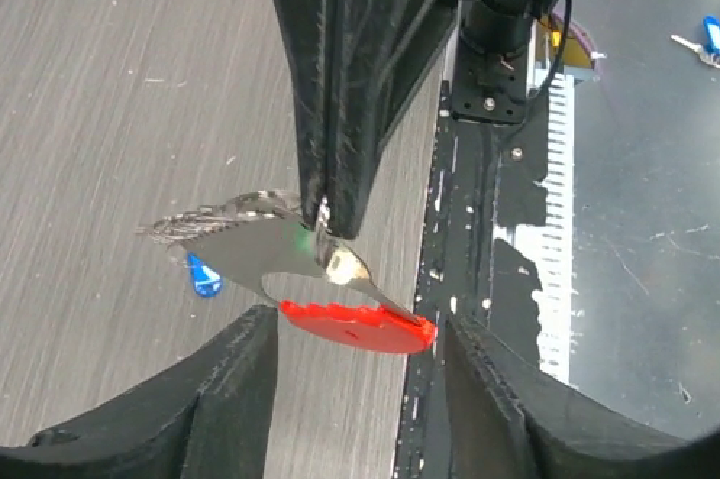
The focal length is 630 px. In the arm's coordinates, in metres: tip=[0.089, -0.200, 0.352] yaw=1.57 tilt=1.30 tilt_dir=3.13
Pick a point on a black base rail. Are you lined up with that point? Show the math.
Black base rail: at (493, 253)
Spot straight below the gripper: (337, 456)
Gap right in the picture ~ 0.127 m
Gap up in the picture ~ 0.164 m
Picture right, in the arm's axes = (cos(yaw), sin(yaw)) = (cos(1.57), sin(1.57)) = (0.001, 1.000)
Picture up, in the arm's axes = (-sin(yaw), cos(yaw)) = (-1.000, 0.001)
Move = gap right * picture right + gap up * picture up = 0.127 * (0.001, 1.000) + 0.164 * (-1.000, 0.001) = (-0.164, 0.127) m
Target = tip + move = (0.089, -0.200) + (-0.164, 0.127) = (-0.075, -0.073) m
Length of the move = sqrt((-0.164)**2 + 0.127**2) = 0.207 m
Lined up (within 0.02 m)? 0.207 >= 0.02, so no
